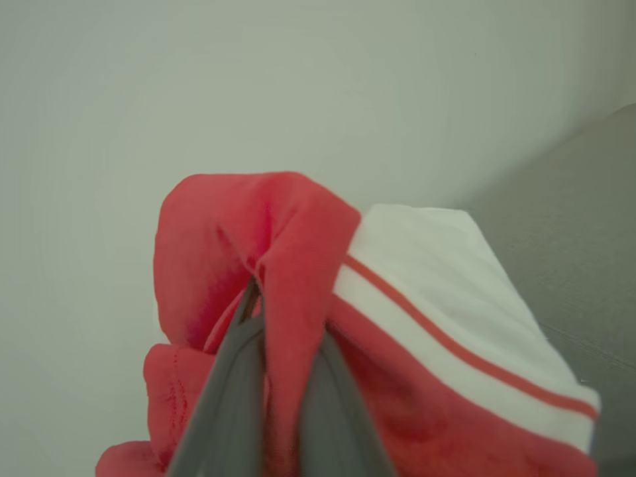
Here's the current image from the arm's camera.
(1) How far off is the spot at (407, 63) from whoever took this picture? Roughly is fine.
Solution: around 56 cm
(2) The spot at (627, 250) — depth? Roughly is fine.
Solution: around 45 cm
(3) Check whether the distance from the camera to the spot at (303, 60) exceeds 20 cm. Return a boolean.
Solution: true
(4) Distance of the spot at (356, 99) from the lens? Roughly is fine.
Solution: around 53 cm
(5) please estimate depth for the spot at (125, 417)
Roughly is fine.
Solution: around 48 cm
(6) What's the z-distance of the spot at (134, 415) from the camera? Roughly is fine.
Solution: around 49 cm
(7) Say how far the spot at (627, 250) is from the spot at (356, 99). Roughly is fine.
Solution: around 43 cm
